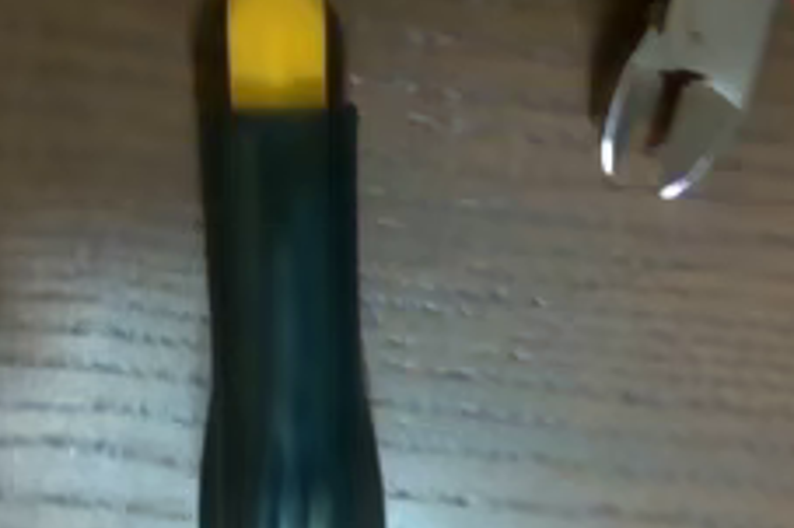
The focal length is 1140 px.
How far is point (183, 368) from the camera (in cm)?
15.0
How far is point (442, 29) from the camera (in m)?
0.139
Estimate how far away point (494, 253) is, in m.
0.148
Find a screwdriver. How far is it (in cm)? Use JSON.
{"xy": [292, 456], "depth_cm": 13.3}
